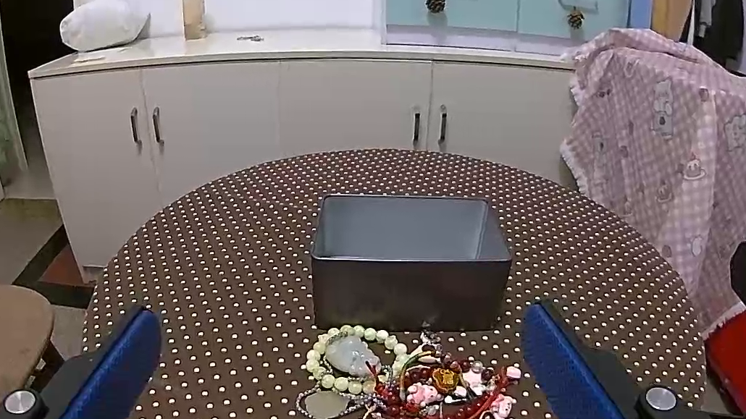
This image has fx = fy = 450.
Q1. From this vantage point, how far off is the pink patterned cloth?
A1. about 64.5 cm

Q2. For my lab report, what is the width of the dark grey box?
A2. about 13.6 cm

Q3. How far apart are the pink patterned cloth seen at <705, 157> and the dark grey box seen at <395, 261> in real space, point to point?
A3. about 75.7 cm

